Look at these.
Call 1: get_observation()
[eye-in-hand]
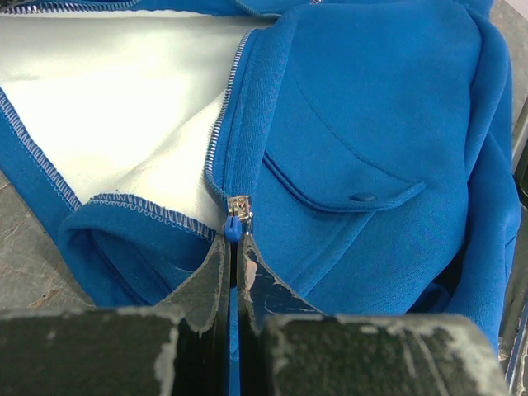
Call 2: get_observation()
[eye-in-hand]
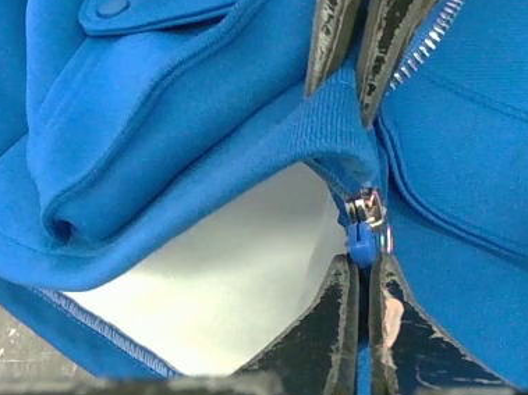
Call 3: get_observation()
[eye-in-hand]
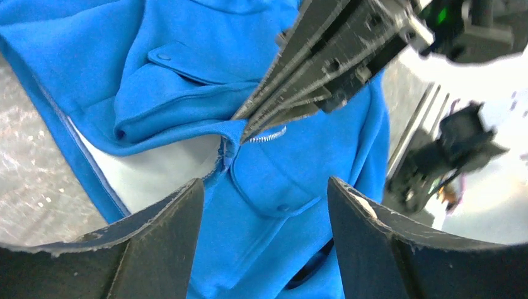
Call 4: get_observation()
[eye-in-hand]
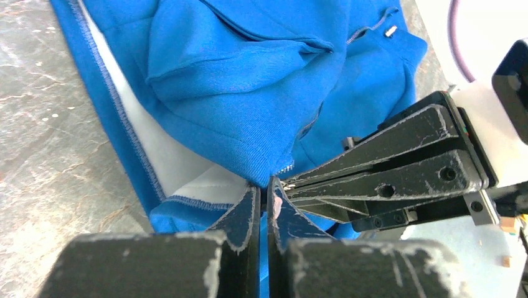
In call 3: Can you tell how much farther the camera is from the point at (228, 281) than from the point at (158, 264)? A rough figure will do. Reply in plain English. 20cm behind.
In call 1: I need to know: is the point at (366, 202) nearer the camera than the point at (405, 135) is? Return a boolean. true
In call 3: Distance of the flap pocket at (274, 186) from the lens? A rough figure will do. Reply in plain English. The camera is 36cm from the flap pocket at (274, 186).
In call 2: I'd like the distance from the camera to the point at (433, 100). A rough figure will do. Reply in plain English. Approximately 30cm.
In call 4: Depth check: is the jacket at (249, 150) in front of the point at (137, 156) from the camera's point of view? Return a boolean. true
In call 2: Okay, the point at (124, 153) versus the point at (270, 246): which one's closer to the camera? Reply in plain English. The point at (124, 153) is nearer the lens.
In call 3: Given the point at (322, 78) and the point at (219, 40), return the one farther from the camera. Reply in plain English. The point at (219, 40) is more distant.
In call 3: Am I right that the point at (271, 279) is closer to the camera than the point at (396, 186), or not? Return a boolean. true
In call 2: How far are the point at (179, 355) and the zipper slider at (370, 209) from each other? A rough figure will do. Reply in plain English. Approximately 19cm.
